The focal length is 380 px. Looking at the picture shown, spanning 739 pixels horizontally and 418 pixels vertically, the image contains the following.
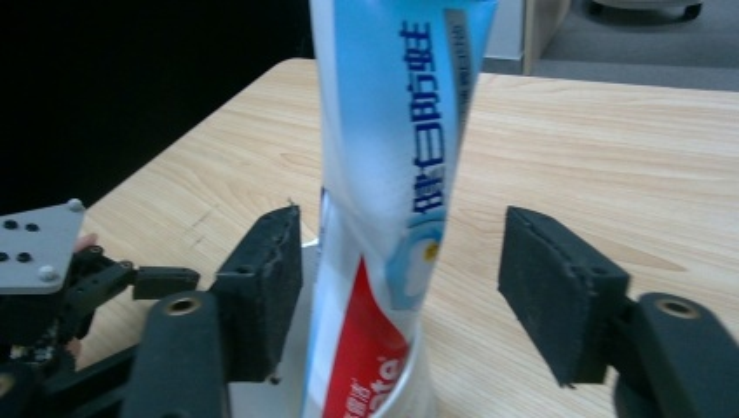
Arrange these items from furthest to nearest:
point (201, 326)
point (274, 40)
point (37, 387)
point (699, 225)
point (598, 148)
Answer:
point (274, 40), point (598, 148), point (699, 225), point (37, 387), point (201, 326)

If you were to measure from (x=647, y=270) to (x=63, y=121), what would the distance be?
4.396 ft

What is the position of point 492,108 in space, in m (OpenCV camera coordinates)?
(0.115, -0.093, 0.351)

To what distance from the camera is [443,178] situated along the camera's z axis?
0.256ft

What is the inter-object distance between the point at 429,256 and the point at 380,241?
0.037ft

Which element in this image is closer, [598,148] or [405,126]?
[405,126]

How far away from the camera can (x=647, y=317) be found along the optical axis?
0.206 feet

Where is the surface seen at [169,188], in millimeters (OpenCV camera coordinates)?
(-204, -20, 388)

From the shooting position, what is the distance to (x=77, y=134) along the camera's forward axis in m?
1.089

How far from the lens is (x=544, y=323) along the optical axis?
3.16 inches

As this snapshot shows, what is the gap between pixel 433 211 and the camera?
0.276ft

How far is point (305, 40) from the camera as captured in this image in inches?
57.39

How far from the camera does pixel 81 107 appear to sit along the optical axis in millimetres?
1078

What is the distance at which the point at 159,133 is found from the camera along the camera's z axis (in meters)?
1.304

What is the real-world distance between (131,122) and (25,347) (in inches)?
49.12

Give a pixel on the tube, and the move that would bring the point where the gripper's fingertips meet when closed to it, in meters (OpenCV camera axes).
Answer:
(393, 131), offset (-0.004, -0.021, -0.040)

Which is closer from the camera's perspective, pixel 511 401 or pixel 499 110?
pixel 511 401

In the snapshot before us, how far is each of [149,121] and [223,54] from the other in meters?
0.366
